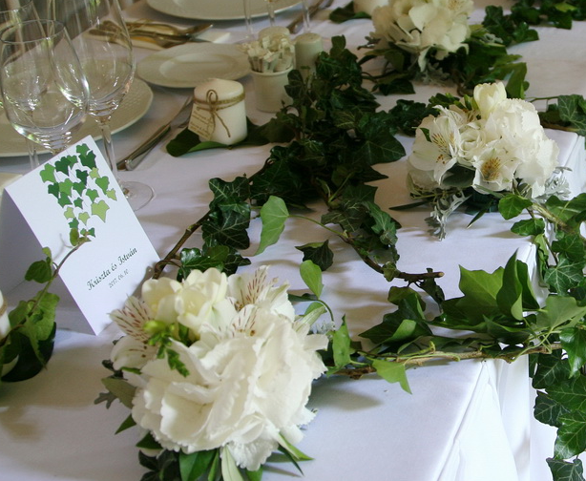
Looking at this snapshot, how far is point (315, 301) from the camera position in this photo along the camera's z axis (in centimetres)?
88

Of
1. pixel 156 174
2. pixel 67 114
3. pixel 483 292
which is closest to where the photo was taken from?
pixel 483 292

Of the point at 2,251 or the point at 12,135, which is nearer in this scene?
the point at 2,251

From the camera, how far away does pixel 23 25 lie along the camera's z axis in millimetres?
959

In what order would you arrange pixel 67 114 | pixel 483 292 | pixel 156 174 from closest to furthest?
pixel 483 292
pixel 67 114
pixel 156 174

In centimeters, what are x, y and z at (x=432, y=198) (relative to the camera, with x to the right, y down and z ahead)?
(16, -5, 104)

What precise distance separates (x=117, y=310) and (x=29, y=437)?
0.43ft

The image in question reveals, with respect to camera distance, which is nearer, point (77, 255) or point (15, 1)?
point (77, 255)

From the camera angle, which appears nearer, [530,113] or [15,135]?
[530,113]

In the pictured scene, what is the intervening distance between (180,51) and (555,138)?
0.68 meters

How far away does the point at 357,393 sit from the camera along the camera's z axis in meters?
0.79

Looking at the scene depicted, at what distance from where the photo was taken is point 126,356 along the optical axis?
72 cm

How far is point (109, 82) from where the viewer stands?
105 cm

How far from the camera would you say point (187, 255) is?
928 mm

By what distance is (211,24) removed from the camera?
5.54 ft

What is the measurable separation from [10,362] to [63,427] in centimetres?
8

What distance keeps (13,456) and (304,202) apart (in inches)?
18.0

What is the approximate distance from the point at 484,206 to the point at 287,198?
232mm

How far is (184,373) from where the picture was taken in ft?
2.21

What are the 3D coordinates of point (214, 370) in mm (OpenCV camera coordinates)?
(-57, 94, 665)

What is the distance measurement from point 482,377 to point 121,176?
23.2 inches

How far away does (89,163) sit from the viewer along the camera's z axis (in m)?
0.89

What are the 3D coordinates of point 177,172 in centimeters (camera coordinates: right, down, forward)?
(-15, -9, 120)
